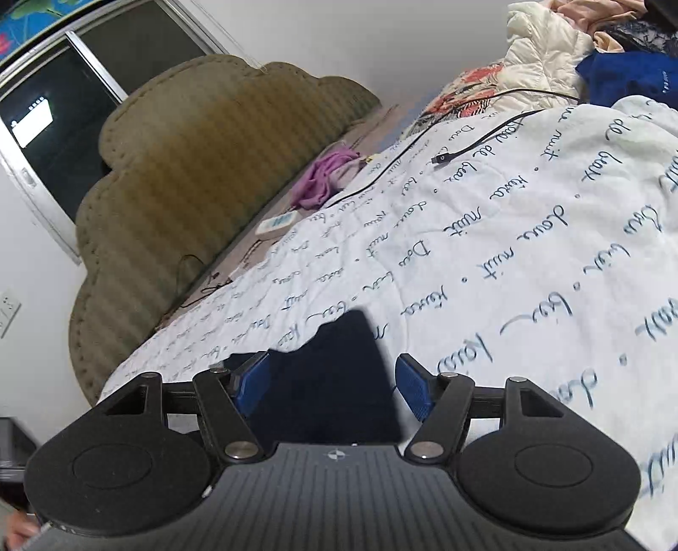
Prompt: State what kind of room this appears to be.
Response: It appears to be a bedroom.

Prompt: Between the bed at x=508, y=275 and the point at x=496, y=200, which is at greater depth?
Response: The point at x=496, y=200

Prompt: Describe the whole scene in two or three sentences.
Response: A tilted view shows a bed with a white sheet printed with dark blue cursive writing, and a padded olive-brown headboard below a window. A dark folded cloth lies on the sheet just beyond the black gripper, while a black cable and a pile of assorted fabrics lie farther back. A purple cloth and a small white object sit near the headboard.

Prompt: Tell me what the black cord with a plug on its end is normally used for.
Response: Charging or connecting electronic devices.

